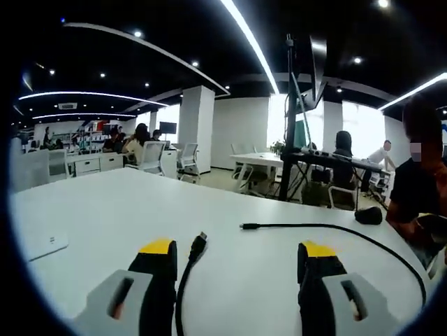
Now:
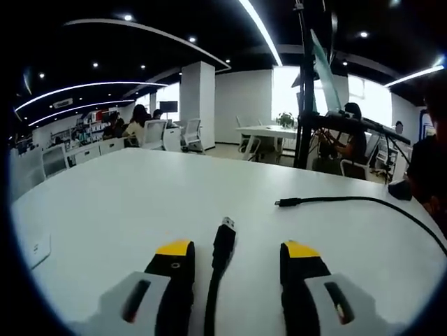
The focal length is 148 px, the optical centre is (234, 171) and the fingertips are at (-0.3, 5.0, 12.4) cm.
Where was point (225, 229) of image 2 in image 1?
[198, 239]
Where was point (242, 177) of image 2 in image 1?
[221, 205]
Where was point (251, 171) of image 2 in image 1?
[228, 200]
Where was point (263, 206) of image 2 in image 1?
[233, 227]
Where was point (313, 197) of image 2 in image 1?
[269, 224]
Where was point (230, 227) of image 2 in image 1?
[203, 238]
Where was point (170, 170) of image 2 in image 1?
[161, 192]
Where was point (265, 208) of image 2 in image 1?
[231, 229]
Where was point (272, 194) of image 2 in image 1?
[240, 219]
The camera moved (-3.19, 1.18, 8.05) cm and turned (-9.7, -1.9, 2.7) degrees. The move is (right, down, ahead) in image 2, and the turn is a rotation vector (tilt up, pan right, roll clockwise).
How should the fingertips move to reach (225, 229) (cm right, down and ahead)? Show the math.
Same point in image 1: (198, 239)
Lens distortion: too large to triangulate
Estimated depth ≈ 12.2 cm
Right of the camera ≈ -0.9 cm
Down from the camera ≈ 5.0 cm
From the fingertips = (right, down, depth) − fingertips = (-0.9, 5.0, 12.2) − (-0.3, 5.0, 12.4) = (-0.6, 0.0, -0.2) cm
If I closed now, would that point be between the fingertips? yes
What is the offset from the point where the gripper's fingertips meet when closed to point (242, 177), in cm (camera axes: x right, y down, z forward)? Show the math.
Same point in image 1: (221, 205)
Lens distortion: small
With the camera's turn undone = (221, 205) rotated by (9.7, 1.9, -2.7) degrees = (227, 180)
Parallax in x = 227 − 242 = -15 px
Pixels from centre = 227 − 234 = -7 px
Depth = (focal length × move right − pixels from centre × move ahead) / parallax = (148 × (-3.19) − (-7) × 8.05) / (-15) = (-472.12 − (-56.35)) / (-15) = -415.77 / (-15) = 27.7 cm
Right of the camera = (x − centre x) × depth / focal length = (242 − 234) × 27.7 / 148 = 1.5 cm
Down from the camera = (y − centre y) × depth / focal length = (177 − 171) × 27.7 / 148 = 1.1 cm
From the fingertips = (right, down, depth) − fingertips = (1.5, 1.1, 27.7) − (-0.3, 5.0, 12.4) = (1.8, -3.9, 15.3) cm
If I closed now, would that point be between the fingertips? no
